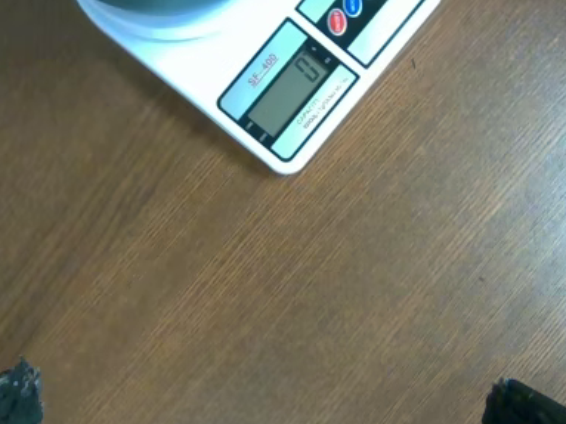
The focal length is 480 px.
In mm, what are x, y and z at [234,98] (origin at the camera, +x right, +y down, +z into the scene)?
(-29, -67, 285)

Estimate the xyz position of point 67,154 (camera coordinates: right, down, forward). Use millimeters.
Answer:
(-139, -37, 307)

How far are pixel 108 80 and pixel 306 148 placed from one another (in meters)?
0.139

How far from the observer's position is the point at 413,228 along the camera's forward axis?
292mm

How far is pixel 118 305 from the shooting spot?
293 millimetres

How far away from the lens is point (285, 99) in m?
0.286

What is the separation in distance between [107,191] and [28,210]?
5.3cm

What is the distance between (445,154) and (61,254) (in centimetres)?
24.7

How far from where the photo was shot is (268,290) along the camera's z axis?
0.952 ft

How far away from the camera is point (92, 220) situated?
30.0 centimetres

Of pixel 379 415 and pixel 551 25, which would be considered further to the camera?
pixel 551 25

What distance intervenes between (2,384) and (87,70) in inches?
10.80

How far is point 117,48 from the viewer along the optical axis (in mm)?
314

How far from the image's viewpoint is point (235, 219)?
296 millimetres

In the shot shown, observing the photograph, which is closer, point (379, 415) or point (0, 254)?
point (379, 415)

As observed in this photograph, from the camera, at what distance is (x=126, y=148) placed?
12.02 inches

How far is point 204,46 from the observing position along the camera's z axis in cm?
28.7

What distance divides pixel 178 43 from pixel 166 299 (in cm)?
15.4

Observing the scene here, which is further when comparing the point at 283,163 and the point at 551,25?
the point at 551,25

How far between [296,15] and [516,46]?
5.44 inches

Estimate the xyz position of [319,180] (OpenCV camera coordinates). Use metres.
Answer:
(0.022, -0.019, 0.297)
